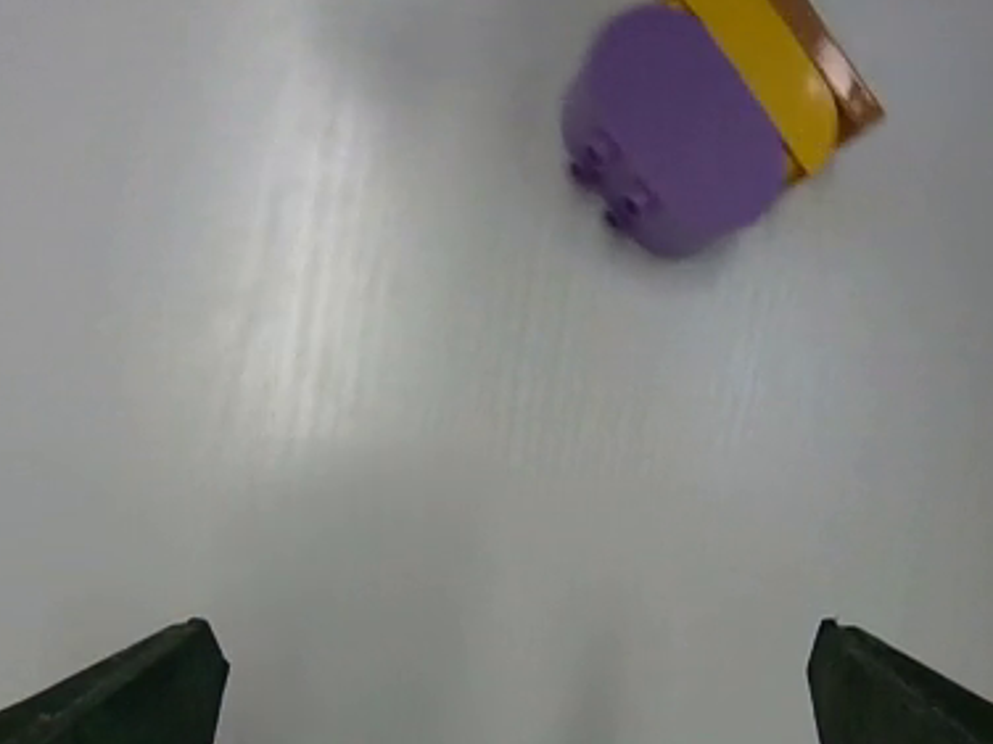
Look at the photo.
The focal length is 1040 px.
Distance of the yellow lego at pixel (764, 54) from the gripper fingertips, in cm? Digits only.
19.3

How far does the brown-orange lego at pixel (827, 54) sit from the gripper fingertips, in cm? Digits only.
20.3

What's the sideways correction so the jaws line up with the purple lego at pixel (669, 133), in cm?
right by 3.6

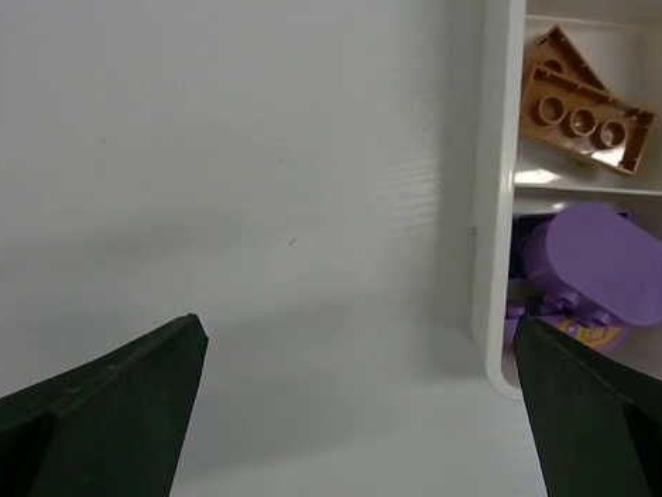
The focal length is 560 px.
Distance of the purple legos at pixel (600, 264) from the gripper fingertips, in cm? Digits only.
12.5

How far does the brown legos at pixel (578, 112) sit from the gripper fingertips, in cm? Digits only.
17.3

